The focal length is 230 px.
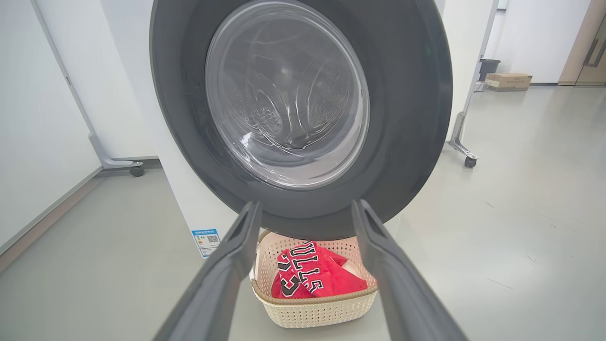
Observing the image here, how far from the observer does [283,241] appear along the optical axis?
21.97 inches

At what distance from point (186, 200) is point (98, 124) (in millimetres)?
792

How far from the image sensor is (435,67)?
254mm

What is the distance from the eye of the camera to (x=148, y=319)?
1.605 feet

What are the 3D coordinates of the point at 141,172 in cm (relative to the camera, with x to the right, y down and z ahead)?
(-75.5, -4.5, 106.1)

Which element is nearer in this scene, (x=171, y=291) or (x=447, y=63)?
(x=447, y=63)

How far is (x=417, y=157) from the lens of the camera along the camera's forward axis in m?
0.30

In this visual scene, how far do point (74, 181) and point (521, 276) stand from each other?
1679 mm

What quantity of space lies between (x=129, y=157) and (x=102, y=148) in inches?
4.56

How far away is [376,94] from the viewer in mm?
315

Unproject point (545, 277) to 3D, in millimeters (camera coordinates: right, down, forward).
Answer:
(779, 308, 711)

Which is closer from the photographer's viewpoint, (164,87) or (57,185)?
(164,87)

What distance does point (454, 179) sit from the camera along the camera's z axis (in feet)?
3.88

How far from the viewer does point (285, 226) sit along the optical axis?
1.469 ft

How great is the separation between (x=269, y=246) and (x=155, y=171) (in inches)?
33.04

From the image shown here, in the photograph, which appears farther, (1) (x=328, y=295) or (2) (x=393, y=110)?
(1) (x=328, y=295)

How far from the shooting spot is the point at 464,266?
0.71 m

